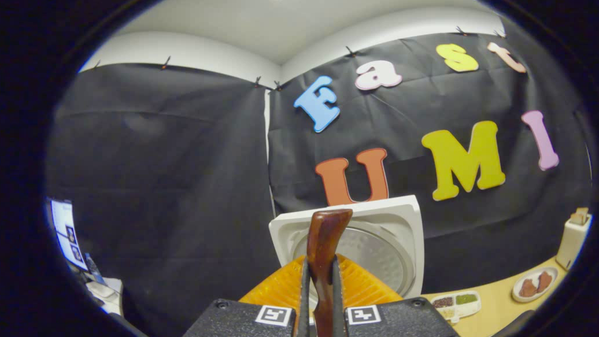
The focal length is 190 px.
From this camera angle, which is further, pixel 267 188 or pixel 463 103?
pixel 267 188

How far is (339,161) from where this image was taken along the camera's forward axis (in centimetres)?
77.9

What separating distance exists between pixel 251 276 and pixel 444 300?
0.82m

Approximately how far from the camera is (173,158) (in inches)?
32.02

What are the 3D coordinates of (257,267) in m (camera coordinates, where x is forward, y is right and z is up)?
(0.771, -0.221, -0.538)

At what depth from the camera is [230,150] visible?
95.4cm

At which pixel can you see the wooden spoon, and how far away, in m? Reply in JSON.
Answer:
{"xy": [324, 260], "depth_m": 0.109}

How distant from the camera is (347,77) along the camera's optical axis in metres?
0.88

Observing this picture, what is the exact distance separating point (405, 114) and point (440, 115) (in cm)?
15.7

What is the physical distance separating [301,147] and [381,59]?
72.2cm

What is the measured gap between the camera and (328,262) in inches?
4.34

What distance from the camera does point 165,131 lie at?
808 millimetres

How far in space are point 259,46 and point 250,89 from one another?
1037 mm

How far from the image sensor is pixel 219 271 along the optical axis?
0.70 meters

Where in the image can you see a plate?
[532, 285]

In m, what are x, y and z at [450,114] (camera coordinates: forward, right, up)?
(0.547, 0.611, 0.276)

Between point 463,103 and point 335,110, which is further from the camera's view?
point 335,110

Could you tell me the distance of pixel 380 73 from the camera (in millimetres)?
747

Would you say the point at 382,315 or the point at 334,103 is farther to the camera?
the point at 334,103
